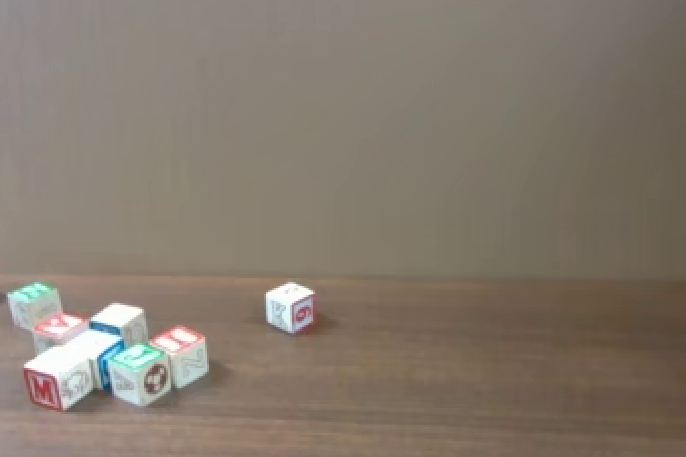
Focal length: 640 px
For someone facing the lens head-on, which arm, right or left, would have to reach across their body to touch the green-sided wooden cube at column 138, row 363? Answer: left
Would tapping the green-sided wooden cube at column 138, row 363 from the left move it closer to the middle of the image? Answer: yes
